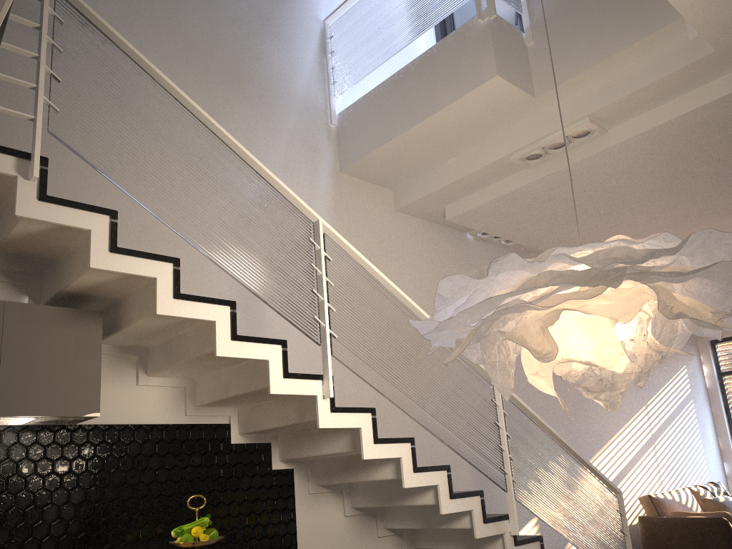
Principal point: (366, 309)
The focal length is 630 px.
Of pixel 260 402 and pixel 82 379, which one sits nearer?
pixel 82 379

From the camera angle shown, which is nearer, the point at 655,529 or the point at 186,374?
the point at 186,374

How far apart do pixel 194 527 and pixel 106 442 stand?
68 centimetres

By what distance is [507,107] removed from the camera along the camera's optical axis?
4.43 meters

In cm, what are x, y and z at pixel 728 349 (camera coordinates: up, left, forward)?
(-60, -542, 946)

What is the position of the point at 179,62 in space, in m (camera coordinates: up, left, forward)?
(1.69, 1.28, 4.35)

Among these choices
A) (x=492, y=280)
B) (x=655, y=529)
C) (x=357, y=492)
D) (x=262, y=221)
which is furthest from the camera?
(x=655, y=529)

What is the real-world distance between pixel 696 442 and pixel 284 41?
7.48 m

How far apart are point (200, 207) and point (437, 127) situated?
7.26 ft

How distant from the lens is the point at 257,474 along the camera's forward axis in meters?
3.96

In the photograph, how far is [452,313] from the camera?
91.0 inches

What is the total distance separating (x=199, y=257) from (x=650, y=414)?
6.27 metres

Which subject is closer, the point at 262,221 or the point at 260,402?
the point at 262,221

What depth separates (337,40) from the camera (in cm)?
530

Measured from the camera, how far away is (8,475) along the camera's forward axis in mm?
3044

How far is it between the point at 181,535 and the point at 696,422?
26.0ft

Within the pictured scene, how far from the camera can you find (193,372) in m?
3.60

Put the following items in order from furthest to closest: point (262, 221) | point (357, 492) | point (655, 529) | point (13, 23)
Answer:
point (655, 529) > point (357, 492) > point (13, 23) > point (262, 221)

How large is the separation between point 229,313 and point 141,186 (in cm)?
71

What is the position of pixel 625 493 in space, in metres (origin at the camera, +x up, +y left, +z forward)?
(-2.05, -2.88, 7.03)

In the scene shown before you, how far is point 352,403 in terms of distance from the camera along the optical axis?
15.3ft

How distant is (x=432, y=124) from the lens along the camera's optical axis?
456 centimetres

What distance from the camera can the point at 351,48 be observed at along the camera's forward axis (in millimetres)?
5146
